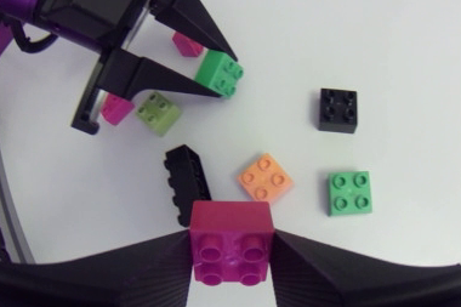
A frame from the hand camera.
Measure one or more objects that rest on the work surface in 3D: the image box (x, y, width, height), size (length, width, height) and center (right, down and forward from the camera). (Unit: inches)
- black toy brick: [319, 89, 39, 44]; [1.3, 1.2, 0.9]; [3.5, -1.4, 8.4] in

